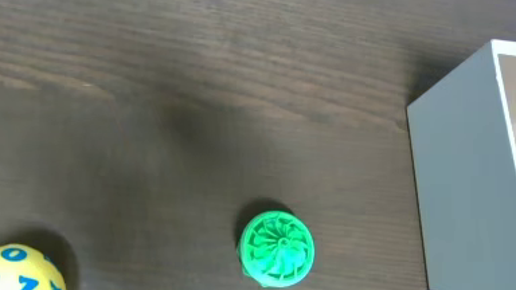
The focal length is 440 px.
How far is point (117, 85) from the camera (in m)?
0.357
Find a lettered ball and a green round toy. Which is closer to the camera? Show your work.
Lettered ball: at (12, 271), depth ~ 24.0 cm
Green round toy: at (276, 242), depth ~ 29.8 cm
Comparison: 24.0 < 29.8
Answer: lettered ball
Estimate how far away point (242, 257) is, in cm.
30.0
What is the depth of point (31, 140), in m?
0.330
